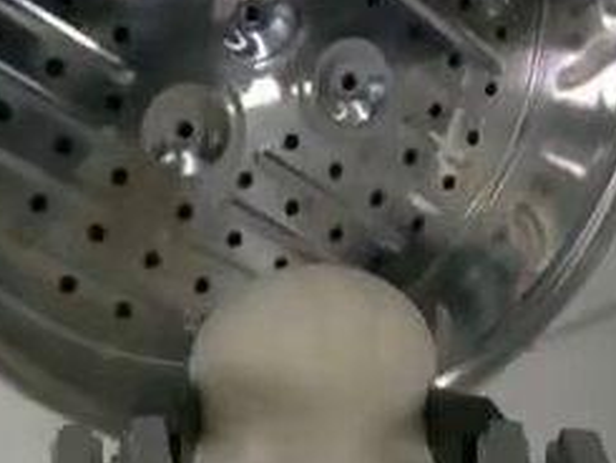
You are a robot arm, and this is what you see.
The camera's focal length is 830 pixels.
What distance is the spot at pixel (169, 99) from the camera at?
[A] 48.7 centimetres [B] 31.4 centimetres [C] 20.3 centimetres [D] 13.1 centimetres
Answer: B
depth of the spot at pixel (597, 235) relative to the spot at pixel (232, 413), how much more
[A] 5.9 centimetres [B] 9.6 centimetres [C] 3.6 centimetres
Answer: B
Which of the spot at pixel (466, 3) and the spot at pixel (114, 164) is at the greater distance from the camera?
[A] the spot at pixel (466, 3) [B] the spot at pixel (114, 164)
Answer: A
